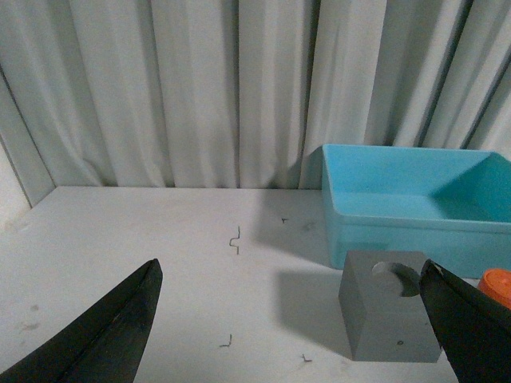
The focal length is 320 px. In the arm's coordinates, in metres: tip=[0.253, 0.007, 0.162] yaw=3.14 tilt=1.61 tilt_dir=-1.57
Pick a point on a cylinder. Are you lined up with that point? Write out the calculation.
Cylinder: at (496, 286)
Where the gripper would land if lowered vertically: below the picture
Error right in the picture ≈ 0.246 m
Error up in the picture ≈ 0.165 m
Picture right, in the arm's axes = (cos(yaw), sin(yaw)) = (cos(3.14), sin(3.14)) = (-1.000, 0.002)
Picture up, in the arm's axes = (-sin(yaw), cos(yaw)) = (-0.002, -1.000)
Move = error right × picture right + error up × picture up = 0.246 × (-1.000, 0.002) + 0.165 × (-0.002, -1.000) = (-0.246, -0.165) m
Target = tip + move = (0.253, 0.007) + (-0.246, -0.165) = (0.007, -0.158) m
Distance to move = √((-0.246)² + (-0.165)²) = 0.296 m
Lined up (within 0.02 m)? 0.296 ≥ 0.02, so no
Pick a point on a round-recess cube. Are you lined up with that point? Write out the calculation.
Round-recess cube: at (386, 306)
Where the gripper would land if lowered vertically: below the picture
Error right in the picture ≈ 0.122 m
Error up in the picture ≈ 0.141 m
Picture right, in the arm's axes = (cos(yaw), sin(yaw)) = (cos(3.14), sin(3.14)) = (-1.000, 0.002)
Picture up, in the arm's axes = (-sin(yaw), cos(yaw)) = (-0.002, -1.000)
Move = error right × picture right + error up × picture up = 0.122 × (-1.000, 0.002) + 0.141 × (-0.002, -1.000) = (-0.122, -0.141) m
Target = tip + move = (0.253, 0.007) + (-0.122, -0.141) = (0.131, -0.134) m
Distance to move = √((-0.122)² + (-0.141)²) = 0.186 m
Lined up (within 0.02 m)? 0.186 ≥ 0.02, so no
